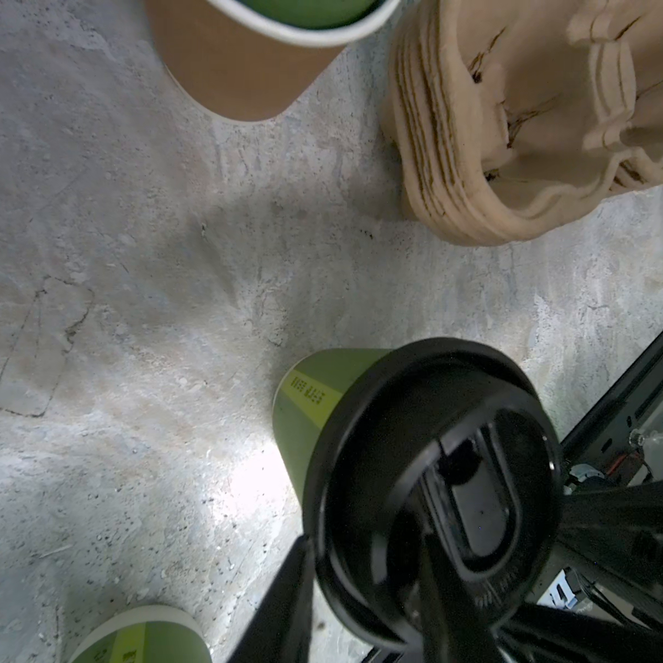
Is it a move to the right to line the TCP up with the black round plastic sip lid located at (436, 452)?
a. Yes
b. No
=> a
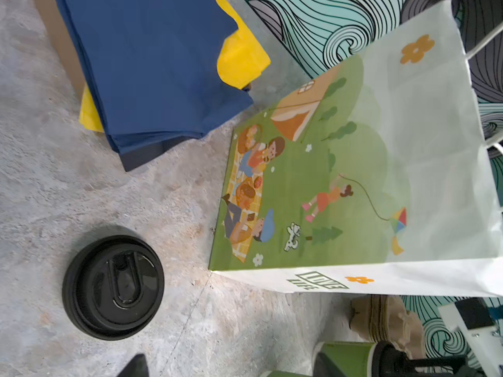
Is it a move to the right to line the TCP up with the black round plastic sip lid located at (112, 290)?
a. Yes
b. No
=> b
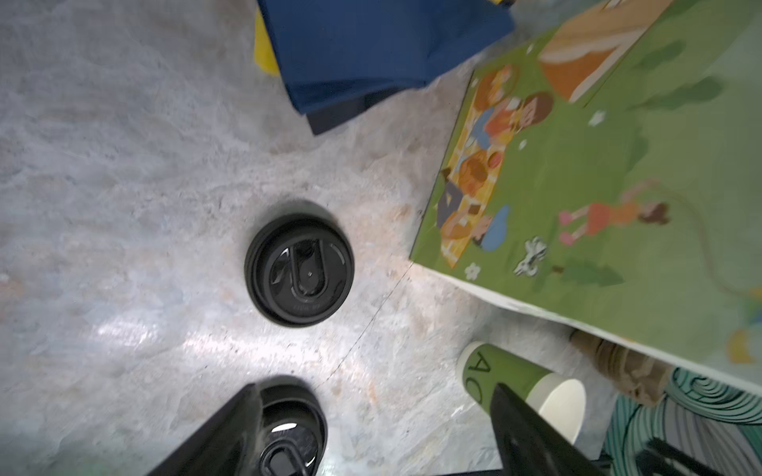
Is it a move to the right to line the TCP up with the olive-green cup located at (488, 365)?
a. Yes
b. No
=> a
